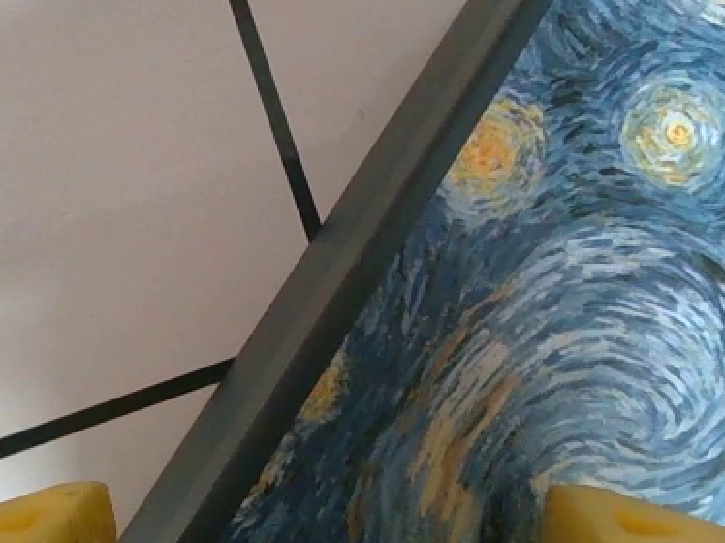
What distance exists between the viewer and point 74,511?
82 millimetres

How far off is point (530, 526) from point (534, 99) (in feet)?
0.18

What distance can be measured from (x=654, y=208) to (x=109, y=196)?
10.7 cm

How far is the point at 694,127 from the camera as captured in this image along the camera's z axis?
4.29 inches

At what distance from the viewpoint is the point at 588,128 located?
0.11 meters

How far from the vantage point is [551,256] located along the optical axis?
0.343ft

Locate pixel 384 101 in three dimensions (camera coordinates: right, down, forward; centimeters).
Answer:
(0.5, -3.8, 17.3)

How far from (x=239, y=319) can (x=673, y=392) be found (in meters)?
0.09

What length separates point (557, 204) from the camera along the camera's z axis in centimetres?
10.5

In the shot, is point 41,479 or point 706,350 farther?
point 41,479

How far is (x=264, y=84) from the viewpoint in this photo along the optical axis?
16.7 cm

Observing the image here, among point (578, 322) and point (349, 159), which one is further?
point (349, 159)

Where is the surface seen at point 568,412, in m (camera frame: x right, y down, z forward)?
(0.026, 0.018, 0.099)

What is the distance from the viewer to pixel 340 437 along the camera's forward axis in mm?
96

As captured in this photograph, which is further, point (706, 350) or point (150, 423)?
point (150, 423)

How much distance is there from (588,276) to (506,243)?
1.2cm

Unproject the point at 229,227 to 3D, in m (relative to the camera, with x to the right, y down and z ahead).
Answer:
(-0.029, -0.010, 0.165)

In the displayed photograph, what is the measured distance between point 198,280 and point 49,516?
87 millimetres

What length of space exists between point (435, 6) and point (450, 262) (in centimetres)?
9.5

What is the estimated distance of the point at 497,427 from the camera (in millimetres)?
96

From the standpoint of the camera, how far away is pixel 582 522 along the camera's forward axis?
8.3 centimetres
